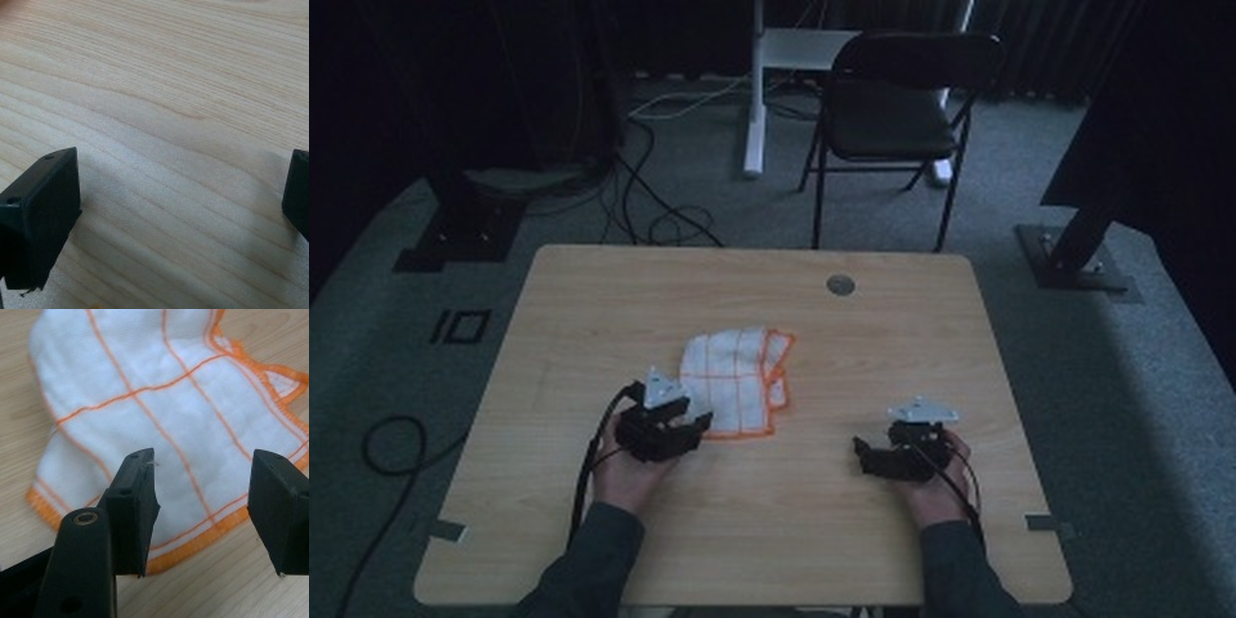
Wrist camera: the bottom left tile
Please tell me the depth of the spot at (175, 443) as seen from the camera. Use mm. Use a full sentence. From where the picture was taken, the spot at (175, 443) is about 153 mm away.
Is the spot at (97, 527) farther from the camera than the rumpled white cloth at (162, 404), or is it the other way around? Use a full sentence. Looking at the spot at (97, 527) and the rumpled white cloth at (162, 404), the one further back is the rumpled white cloth at (162, 404).
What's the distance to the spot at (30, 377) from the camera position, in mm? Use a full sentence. The spot at (30, 377) has a depth from the camera of 212 mm.
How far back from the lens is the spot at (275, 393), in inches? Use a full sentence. Along the camera's viewing axis, the spot at (275, 393) is 7.2 in out.
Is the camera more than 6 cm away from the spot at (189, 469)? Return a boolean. True
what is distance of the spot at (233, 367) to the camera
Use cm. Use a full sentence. Looking through the camera, the spot at (233, 367) is about 18.0 cm away.
